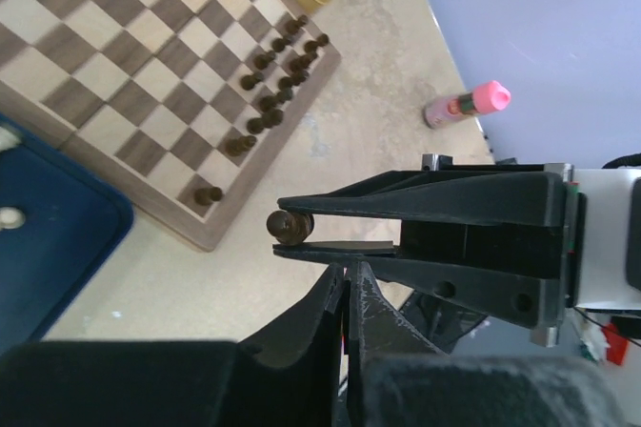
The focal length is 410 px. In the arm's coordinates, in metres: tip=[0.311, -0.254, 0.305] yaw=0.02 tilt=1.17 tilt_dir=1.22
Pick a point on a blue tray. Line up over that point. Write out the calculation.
Blue tray: at (31, 264)
Going straight down, the gripper lands at: (147, 279)
Gap right in the picture ≈ -0.083 m
Gap up in the picture ≈ 0.010 m
Picture right, in the arm's axes = (cos(yaw), sin(yaw)) = (cos(0.02), sin(0.02)) = (1.000, 0.020)
Picture up, in the arm's axes = (-sin(yaw), cos(yaw)) = (-0.020, 1.000)
Move = gap right × picture right + gap up × picture up = -0.083 × (1.000, 0.020) + 0.010 × (-0.020, 1.000) = (-0.083, 0.008) m
Target = tip + move = (0.311, -0.254) + (-0.083, 0.008) = (0.228, -0.246) m
Length of the move = √((-0.083)² + 0.008²) = 0.083 m
Lined up before the move (within 0.02 m)? 0.083 ≥ 0.02, so no
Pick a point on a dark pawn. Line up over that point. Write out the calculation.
Dark pawn: at (208, 195)
Going straight down, the gripper lands at: (147, 279)
Gap right in the picture ≈ 0.031 m
Gap up in the picture ≈ 0.073 m
Picture right, in the arm's axes = (cos(yaw), sin(yaw)) = (cos(0.02), sin(0.02)) = (1.000, 0.020)
Picture up, in the arm's axes = (-sin(yaw), cos(yaw)) = (-0.020, 1.000)
Move = gap right × picture right + gap up × picture up = 0.031 × (1.000, 0.020) + 0.073 × (-0.020, 1.000) = (0.030, 0.074) m
Target = tip + move = (0.311, -0.254) + (0.030, 0.074) = (0.341, -0.180) m
Length of the move = √(0.030² + 0.074²) = 0.080 m
Lined up before the move (within 0.02 m)? 0.080 ≥ 0.02, so no
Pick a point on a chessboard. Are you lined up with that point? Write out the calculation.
Chessboard: at (118, 55)
Going straight down, the gripper lands at: (147, 279)
Gap right in the picture ≈ -0.050 m
Gap up in the picture ≈ 0.182 m
Picture right, in the arm's axes = (cos(yaw), sin(yaw)) = (cos(0.02), sin(0.02)) = (1.000, 0.020)
Picture up, in the arm's axes = (-sin(yaw), cos(yaw)) = (-0.020, 1.000)
Move = gap right × picture right + gap up × picture up = -0.050 × (1.000, 0.020) + 0.182 × (-0.020, 1.000) = (-0.054, 0.181) m
Target = tip + move = (0.311, -0.254) + (-0.054, 0.181) = (0.257, -0.073) m
Length of the move = √((-0.054)² + 0.181²) = 0.189 m
Lined up (within 0.02 m)? 0.189 ≥ 0.02, so no
